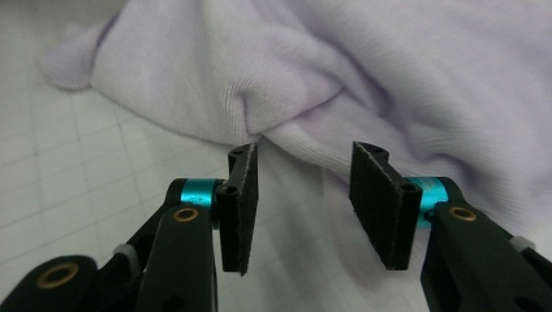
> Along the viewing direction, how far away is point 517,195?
15.3 centimeters
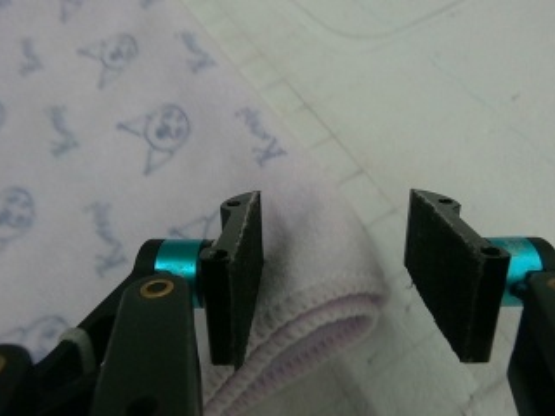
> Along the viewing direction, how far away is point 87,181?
15.3 centimeters
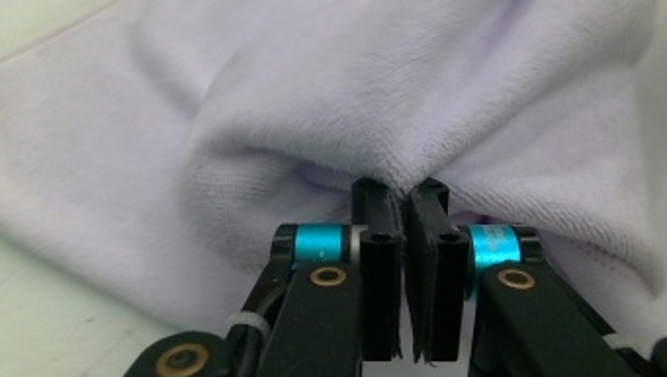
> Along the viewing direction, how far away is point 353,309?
6.4 centimeters
